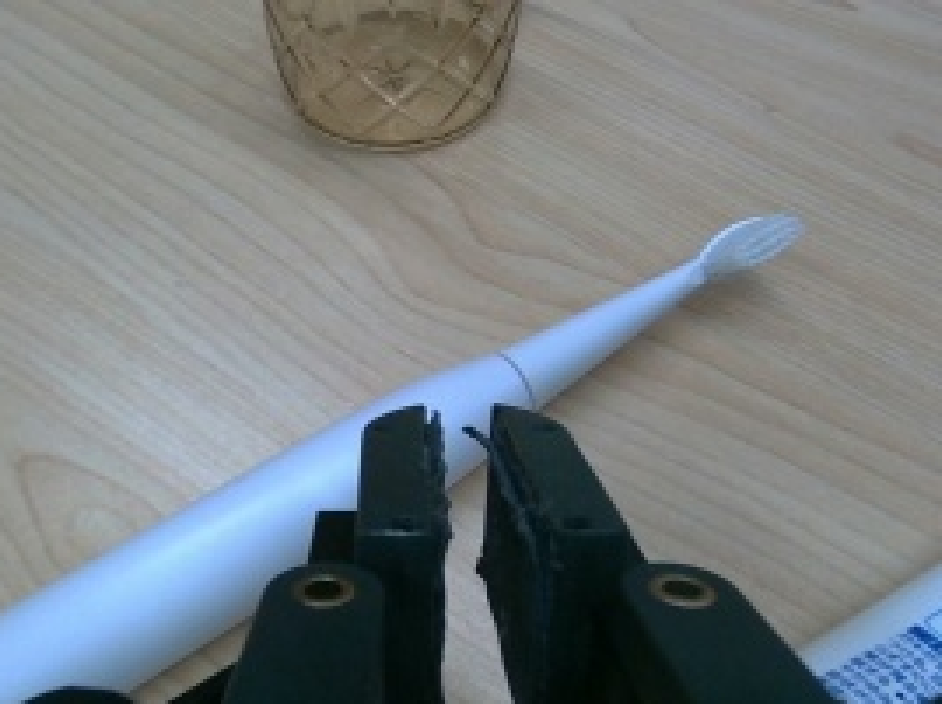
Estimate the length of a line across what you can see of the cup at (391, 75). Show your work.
Physical size ≈ 6.4 cm
Edges: (281, 75), (506, 75)
Size in the image = 506 − 281 = 225 px
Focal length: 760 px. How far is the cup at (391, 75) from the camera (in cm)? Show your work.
Distance from the camera = focal length × physical size / size in the image = 760 × 6.4 / 225 = 21.6 cm
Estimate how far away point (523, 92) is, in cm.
23.5
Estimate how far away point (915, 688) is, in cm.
13.6
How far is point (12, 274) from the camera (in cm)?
20.4
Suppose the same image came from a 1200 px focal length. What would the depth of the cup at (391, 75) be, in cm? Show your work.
Distance from the camera = focal length × physical size / size in the image = 1200 × 6.4 / 225 = 34.1 cm
